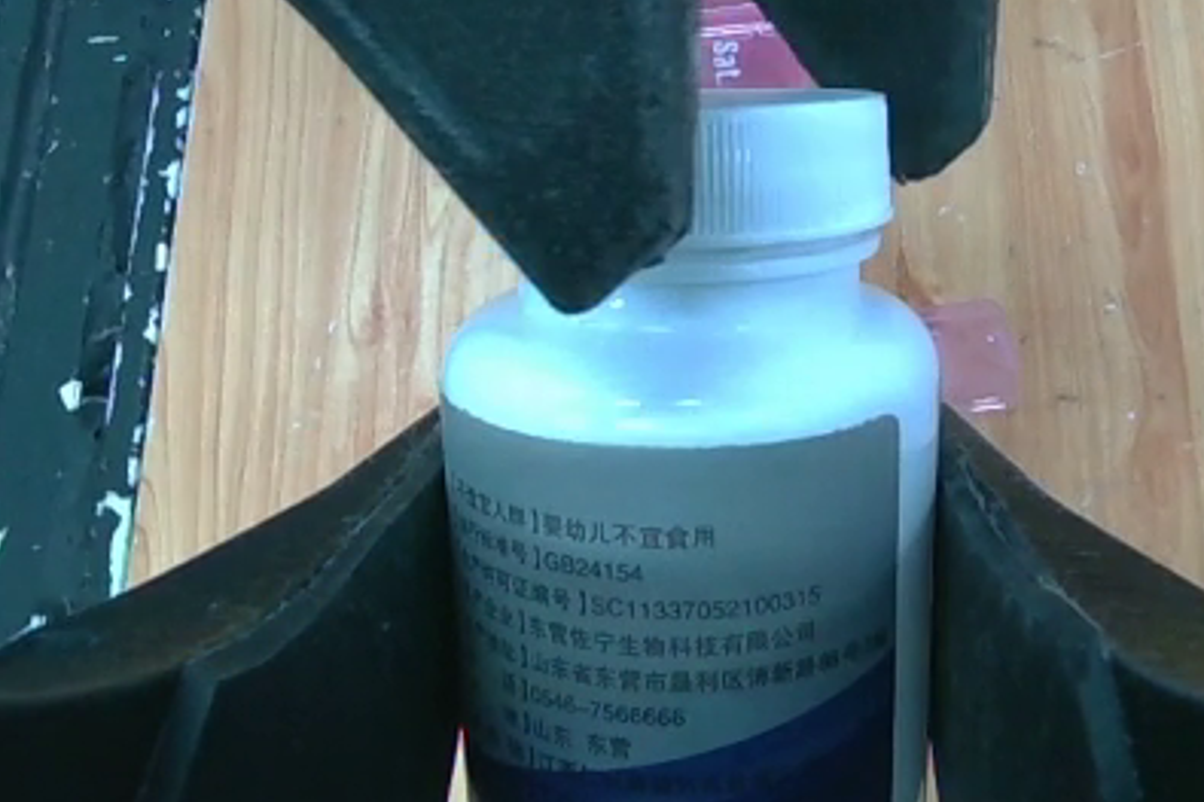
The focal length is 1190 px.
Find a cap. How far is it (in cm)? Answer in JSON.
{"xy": [794, 163], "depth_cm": 10.5}
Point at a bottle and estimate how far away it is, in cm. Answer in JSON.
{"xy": [690, 465], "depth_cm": 9.8}
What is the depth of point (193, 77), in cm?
33.8
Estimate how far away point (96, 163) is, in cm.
33.0
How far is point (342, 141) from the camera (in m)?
0.331
